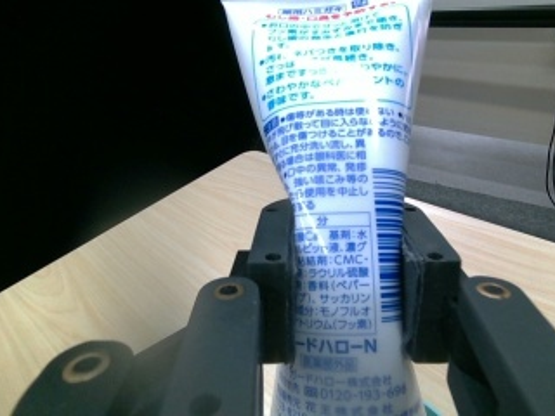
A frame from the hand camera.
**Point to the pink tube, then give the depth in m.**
not visible

**Locate the toothpaste tube with one point.**
(x=340, y=174)

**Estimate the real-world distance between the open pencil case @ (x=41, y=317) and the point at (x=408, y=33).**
open pencil case not found

